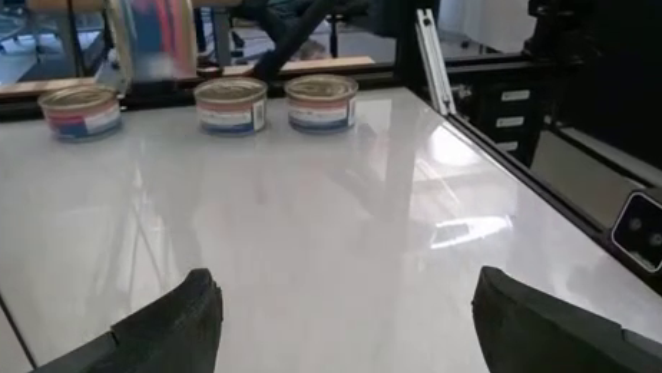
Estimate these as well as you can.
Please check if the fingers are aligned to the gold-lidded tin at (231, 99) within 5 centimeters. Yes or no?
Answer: No.
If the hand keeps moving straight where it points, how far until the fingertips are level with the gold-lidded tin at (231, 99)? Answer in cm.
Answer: Around 42.8 centimeters.
